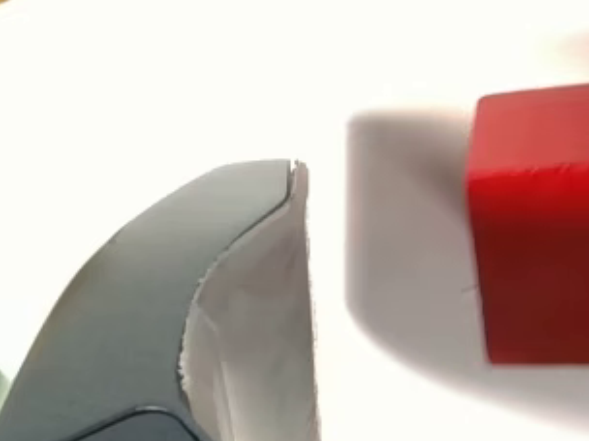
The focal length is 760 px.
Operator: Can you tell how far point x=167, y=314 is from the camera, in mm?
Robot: 85 mm
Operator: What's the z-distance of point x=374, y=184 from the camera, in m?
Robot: 0.175 m
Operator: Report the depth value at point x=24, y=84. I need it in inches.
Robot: 7.4 in
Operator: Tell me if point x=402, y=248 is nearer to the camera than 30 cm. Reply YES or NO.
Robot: YES
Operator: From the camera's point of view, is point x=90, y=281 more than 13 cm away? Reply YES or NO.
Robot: NO
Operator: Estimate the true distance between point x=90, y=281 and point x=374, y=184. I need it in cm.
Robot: 9.5 cm
